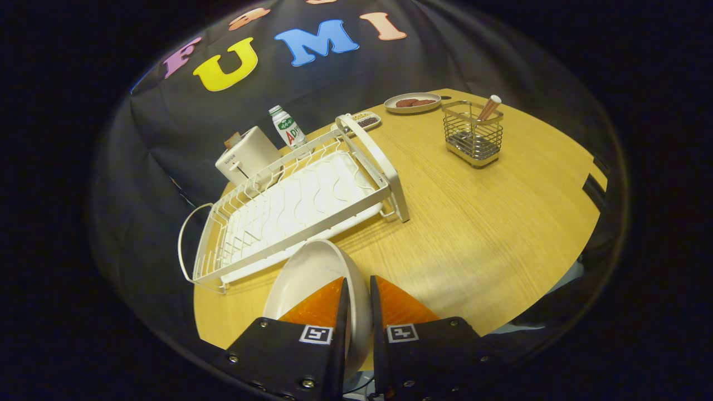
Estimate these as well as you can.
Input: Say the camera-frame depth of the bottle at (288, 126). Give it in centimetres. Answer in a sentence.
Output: Along the camera's viewing axis, the bottle at (288, 126) is 40.0 centimetres out.
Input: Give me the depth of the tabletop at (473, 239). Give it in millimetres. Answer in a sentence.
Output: In camera coordinates, the tabletop at (473, 239) has a depth of 172 millimetres.
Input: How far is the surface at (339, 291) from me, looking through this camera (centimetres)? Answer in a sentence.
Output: The estimated depth of the surface at (339, 291) from the camera is 11.3 centimetres.
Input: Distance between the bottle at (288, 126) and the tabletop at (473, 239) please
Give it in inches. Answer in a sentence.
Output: From the bottle at (288, 126) to the tabletop at (473, 239) it is 18.8 inches.
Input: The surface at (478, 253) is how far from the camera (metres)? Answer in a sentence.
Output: The distance from the camera to the surface at (478, 253) is 0.159 metres.
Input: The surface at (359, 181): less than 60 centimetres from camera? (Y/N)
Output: Y
